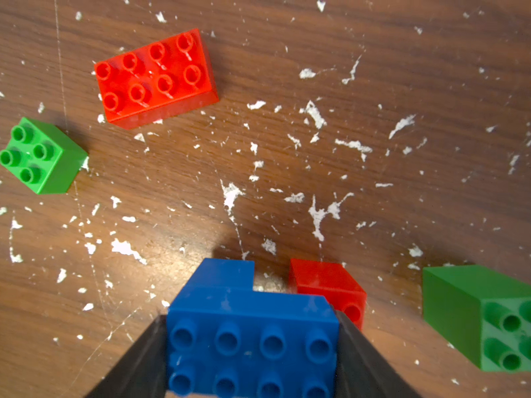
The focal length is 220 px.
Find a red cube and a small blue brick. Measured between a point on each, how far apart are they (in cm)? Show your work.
Red cube: pixel (155, 82), depth: about 12.4 cm
Small blue brick: pixel (253, 343), depth: about 7.7 cm
Offset across the image: about 11.9 cm
Depth offset = 12.4 - 7.7 = 4.7 cm
Total distance = sqrt(offset across the image^2 + depth offset^2) = sqrt(11.9^2 + 4.7^2) = 12.8 cm
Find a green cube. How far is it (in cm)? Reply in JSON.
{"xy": [42, 156], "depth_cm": 13.3}
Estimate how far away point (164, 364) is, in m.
0.079
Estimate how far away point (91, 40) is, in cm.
14.6
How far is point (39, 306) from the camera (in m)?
0.163
